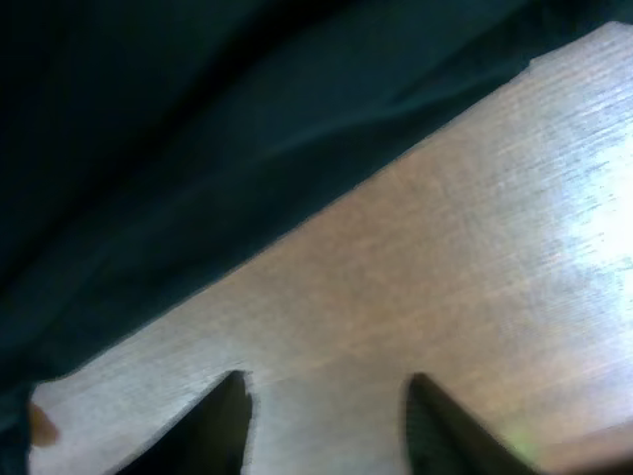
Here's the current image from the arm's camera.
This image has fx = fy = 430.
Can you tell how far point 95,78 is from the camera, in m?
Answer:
0.160 metres
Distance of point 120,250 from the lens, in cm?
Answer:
18.5 centimetres
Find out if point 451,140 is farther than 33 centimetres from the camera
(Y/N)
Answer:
N
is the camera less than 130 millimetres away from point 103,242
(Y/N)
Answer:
N
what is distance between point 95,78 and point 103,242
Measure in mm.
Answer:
65 millimetres
